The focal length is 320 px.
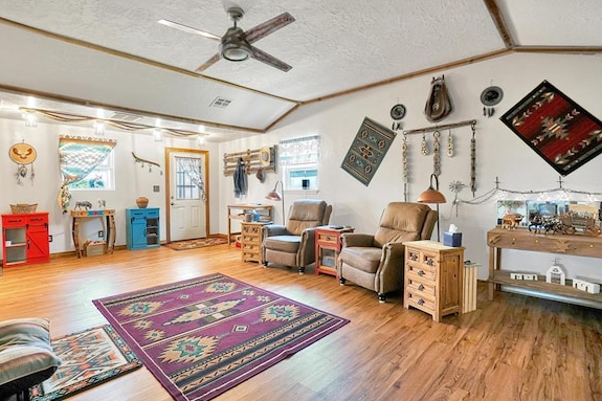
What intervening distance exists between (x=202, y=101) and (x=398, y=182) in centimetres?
324

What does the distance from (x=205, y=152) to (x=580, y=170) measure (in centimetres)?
671

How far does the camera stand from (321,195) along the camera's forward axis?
5.60m

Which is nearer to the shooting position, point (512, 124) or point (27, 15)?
point (27, 15)

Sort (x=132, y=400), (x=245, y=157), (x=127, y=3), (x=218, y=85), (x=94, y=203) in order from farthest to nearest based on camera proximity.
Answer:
(x=245, y=157)
(x=94, y=203)
(x=218, y=85)
(x=127, y=3)
(x=132, y=400)

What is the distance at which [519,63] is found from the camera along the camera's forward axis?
3662 millimetres

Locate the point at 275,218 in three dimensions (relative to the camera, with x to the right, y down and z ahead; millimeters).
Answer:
(-519, 360, 6438)

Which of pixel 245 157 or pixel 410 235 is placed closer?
pixel 410 235

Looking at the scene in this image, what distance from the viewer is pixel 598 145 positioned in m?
3.29

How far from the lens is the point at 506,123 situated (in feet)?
12.4

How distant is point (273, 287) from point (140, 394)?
2085mm

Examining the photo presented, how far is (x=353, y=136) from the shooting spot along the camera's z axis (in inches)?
201

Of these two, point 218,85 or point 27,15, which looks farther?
point 218,85

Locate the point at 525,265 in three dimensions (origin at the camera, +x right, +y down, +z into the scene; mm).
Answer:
(2566, 742, 3726)

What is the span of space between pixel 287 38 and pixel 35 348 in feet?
10.6

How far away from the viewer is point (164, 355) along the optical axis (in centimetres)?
229

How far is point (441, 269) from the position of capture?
2.97 metres

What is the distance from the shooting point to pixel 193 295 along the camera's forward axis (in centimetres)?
351

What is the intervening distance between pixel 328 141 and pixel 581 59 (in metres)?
3.25

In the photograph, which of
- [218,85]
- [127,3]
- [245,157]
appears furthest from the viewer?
[245,157]

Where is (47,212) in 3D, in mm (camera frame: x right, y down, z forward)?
(-4364, 196, 5282)

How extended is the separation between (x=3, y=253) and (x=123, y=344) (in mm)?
3865

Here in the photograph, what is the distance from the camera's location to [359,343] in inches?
98.9
